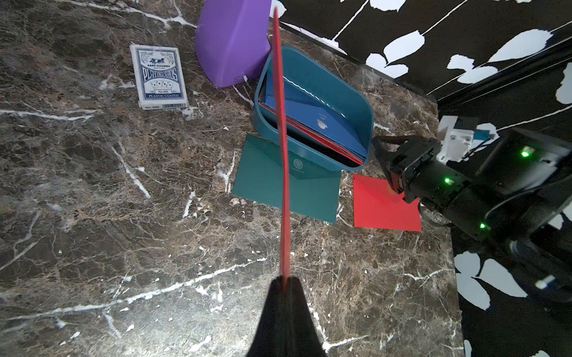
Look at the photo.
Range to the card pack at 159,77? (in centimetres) 31.0cm.
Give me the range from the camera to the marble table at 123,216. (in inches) 10.9in.
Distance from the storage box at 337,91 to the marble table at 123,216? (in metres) 0.419m.
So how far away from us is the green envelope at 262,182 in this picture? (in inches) 14.5in.
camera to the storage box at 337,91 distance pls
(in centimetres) 41.3cm.
